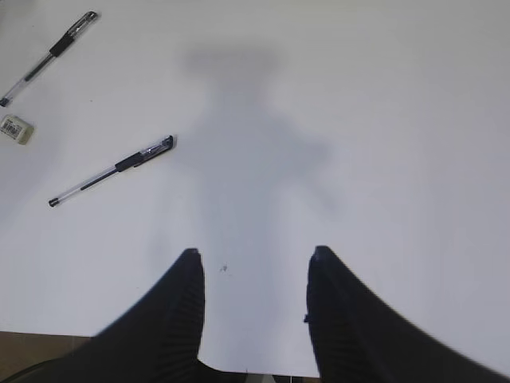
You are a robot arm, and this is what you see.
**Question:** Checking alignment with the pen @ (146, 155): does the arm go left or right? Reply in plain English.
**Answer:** To reach the pen @ (146, 155), the hand has to go left.

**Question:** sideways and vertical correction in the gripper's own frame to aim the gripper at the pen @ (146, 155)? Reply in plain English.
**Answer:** To line the gripper up with the pen @ (146, 155) in its own frame, it should move 109 mm to the left and 79 mm down.

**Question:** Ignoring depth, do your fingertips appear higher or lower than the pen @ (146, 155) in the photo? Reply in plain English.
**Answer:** In the photo, the fingertips appear lower than the pen @ (146, 155).

